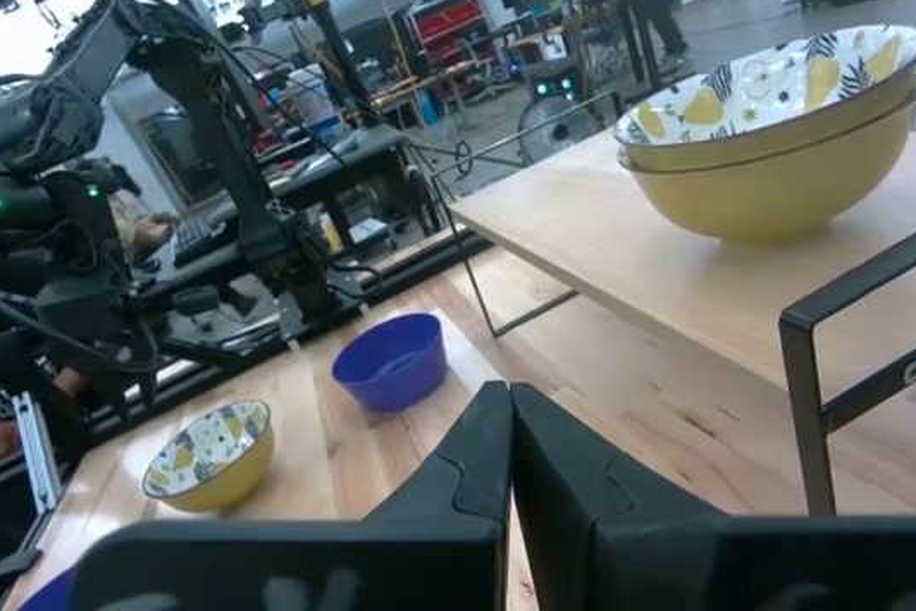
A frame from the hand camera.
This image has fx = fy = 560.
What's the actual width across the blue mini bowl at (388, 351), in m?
approx. 0.100 m
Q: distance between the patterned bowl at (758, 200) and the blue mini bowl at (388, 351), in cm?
approx. 45.6 cm
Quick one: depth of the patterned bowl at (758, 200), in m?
approx. 0.215 m
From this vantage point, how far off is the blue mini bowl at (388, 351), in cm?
approx. 61.9 cm
